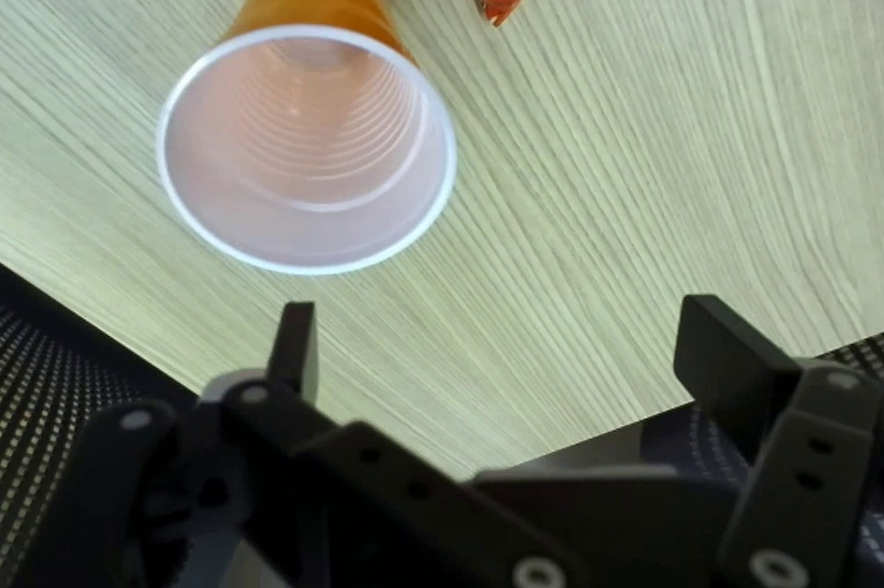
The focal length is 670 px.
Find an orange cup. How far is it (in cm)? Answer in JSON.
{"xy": [305, 134], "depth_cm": 28.7}
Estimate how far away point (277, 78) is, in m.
0.308
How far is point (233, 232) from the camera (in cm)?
23.2
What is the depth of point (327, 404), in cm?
49.1
